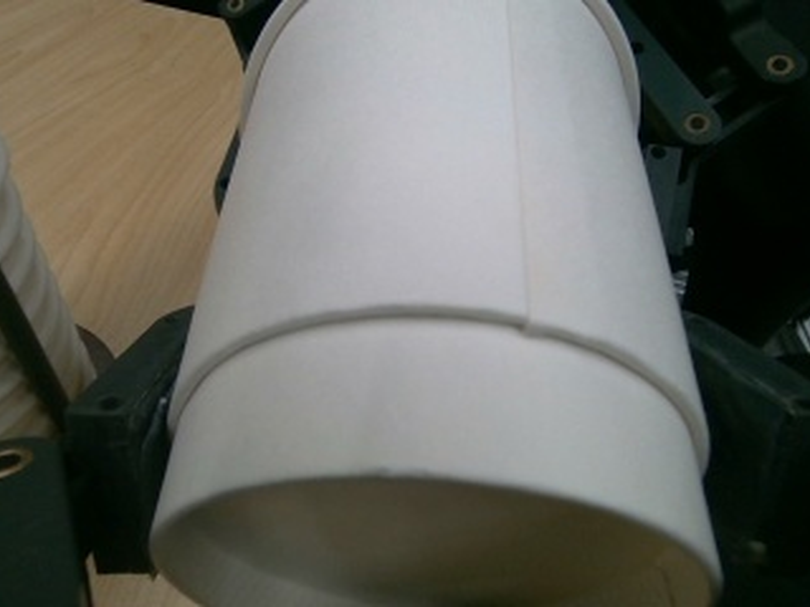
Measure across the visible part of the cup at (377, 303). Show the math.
True span ≈ 6.2 cm
Opposite edges: (196, 303), (677, 303)
Span in pixels = 677 - 196 = 481 px
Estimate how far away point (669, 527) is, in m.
0.053
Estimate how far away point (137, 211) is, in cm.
30.1
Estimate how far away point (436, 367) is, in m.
0.052
